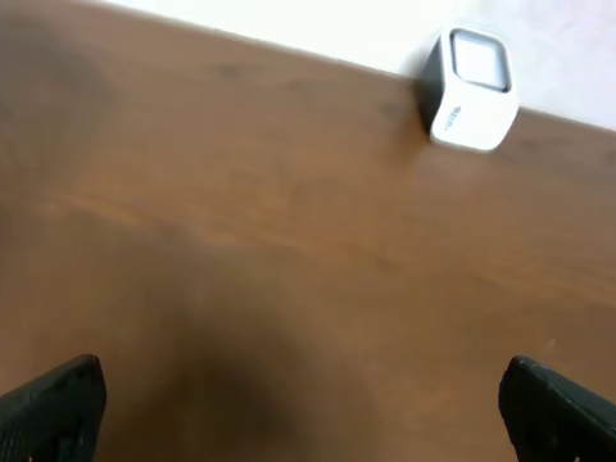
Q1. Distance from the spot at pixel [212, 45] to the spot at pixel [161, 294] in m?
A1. 0.358 meters

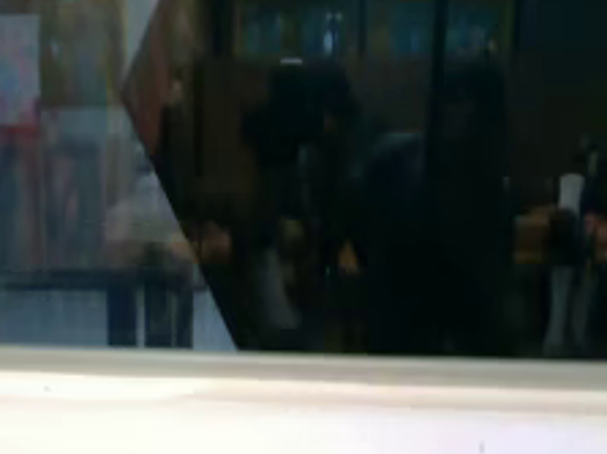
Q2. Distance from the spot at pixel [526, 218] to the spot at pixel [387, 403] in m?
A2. 0.178 meters

